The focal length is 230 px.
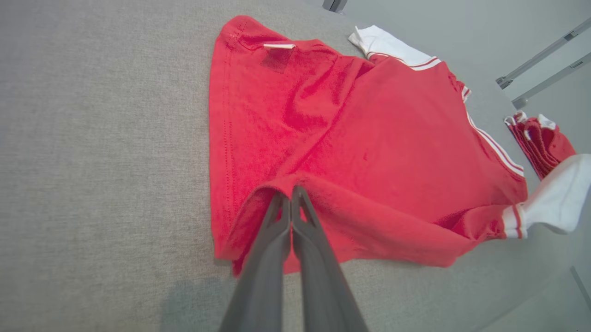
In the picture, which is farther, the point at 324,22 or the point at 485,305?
the point at 324,22

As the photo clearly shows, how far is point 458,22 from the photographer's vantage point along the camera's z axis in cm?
71.0

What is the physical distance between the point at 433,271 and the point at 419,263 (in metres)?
0.022

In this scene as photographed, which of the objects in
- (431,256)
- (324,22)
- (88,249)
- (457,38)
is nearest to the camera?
(88,249)

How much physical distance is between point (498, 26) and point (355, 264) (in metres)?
1.016

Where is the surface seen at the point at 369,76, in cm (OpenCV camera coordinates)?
(8.6, -9.6, 25.6)

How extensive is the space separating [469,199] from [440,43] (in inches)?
30.23

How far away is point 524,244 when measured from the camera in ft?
0.956

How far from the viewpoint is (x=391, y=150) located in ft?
0.787

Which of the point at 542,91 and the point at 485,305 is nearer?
the point at 485,305

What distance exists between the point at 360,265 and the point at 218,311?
0.366 feet

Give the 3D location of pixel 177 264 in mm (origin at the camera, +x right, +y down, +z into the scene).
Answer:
(-71, 64, 139)

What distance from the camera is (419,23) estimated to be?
0.701m

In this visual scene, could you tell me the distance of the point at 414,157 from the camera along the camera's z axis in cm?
24.9

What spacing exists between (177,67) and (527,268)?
0.471 metres

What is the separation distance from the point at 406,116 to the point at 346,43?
137 millimetres

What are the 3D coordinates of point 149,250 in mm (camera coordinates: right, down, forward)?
(-87, 54, 135)

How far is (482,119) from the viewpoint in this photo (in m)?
0.373

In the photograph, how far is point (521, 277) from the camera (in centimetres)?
26.7

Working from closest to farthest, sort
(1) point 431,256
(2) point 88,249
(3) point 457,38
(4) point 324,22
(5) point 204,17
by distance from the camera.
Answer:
(2) point 88,249, (1) point 431,256, (5) point 204,17, (4) point 324,22, (3) point 457,38

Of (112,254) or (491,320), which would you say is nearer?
(112,254)

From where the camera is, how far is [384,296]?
0.610 feet

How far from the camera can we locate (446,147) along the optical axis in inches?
10.90
